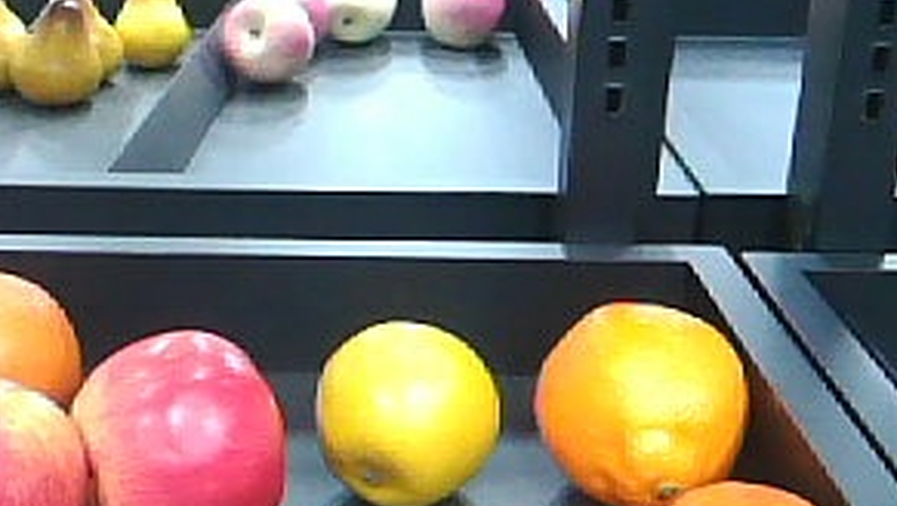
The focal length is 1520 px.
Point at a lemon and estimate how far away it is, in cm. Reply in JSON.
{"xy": [411, 408], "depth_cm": 65.5}
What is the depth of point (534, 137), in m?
1.231
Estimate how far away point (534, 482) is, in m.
0.720
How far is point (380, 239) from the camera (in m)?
0.911
